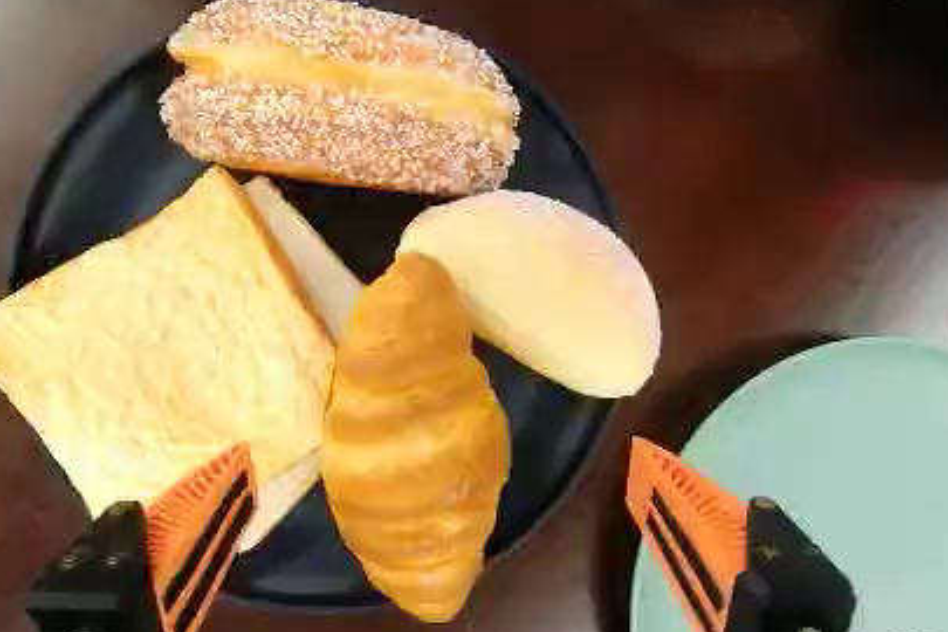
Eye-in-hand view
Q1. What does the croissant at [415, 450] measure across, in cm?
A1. Around 6.5 cm across.

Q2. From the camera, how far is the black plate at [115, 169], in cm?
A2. Roughly 23.0 cm from the viewpoint.

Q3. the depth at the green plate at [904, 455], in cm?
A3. 28.0 cm or so.

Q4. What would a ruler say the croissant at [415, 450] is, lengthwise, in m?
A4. Best guess, 0.119 m.

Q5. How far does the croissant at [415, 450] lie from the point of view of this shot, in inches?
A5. The camera is 7.1 in from the croissant at [415, 450].

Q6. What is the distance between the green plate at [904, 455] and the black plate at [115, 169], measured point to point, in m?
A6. About 0.395 m apart.

